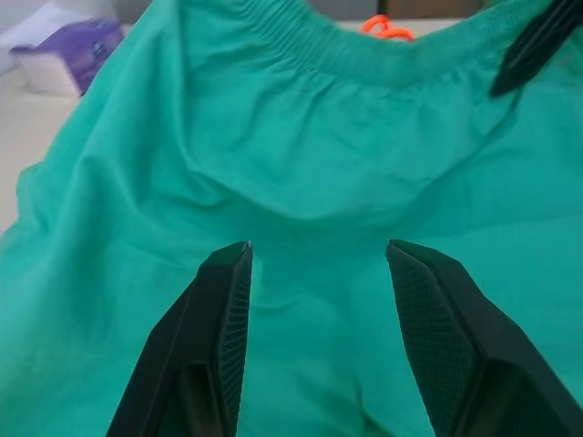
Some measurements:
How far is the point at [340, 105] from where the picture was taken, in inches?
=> 8 in
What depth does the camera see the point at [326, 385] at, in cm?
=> 15 cm
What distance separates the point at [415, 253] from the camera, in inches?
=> 3 in
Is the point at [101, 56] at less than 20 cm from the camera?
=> Nope
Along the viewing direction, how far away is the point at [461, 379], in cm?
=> 6 cm
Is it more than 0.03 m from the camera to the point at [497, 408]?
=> Yep
